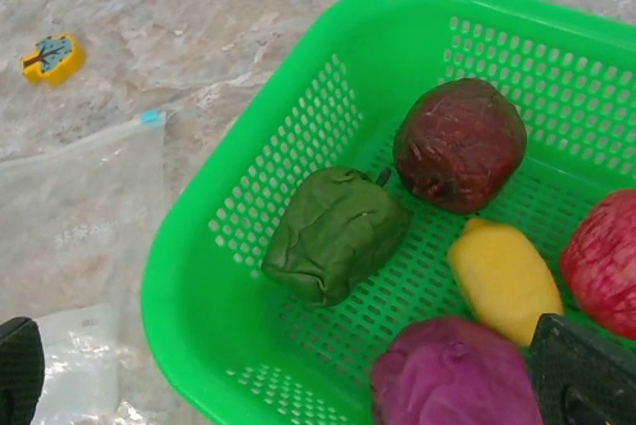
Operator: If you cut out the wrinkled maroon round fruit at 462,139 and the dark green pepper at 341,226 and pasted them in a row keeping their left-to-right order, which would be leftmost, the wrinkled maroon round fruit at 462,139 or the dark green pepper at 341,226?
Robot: The dark green pepper.
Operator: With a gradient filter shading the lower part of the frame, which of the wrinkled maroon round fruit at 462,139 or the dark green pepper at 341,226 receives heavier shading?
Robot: The dark green pepper.
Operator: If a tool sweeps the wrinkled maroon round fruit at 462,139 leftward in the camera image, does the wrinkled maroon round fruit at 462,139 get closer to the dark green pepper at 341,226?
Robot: Yes.
